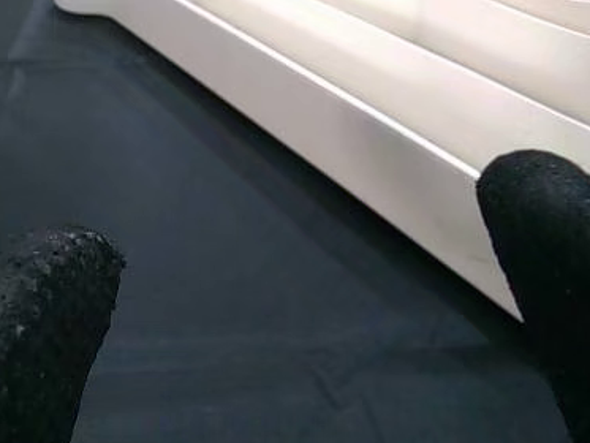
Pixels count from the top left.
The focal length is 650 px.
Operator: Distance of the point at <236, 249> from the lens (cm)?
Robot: 19.4 cm
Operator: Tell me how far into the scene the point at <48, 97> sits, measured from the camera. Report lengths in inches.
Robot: 10.4 in
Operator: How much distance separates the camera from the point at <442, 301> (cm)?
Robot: 18.1 cm
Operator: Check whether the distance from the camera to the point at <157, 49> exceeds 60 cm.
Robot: No
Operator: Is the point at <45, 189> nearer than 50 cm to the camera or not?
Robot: Yes
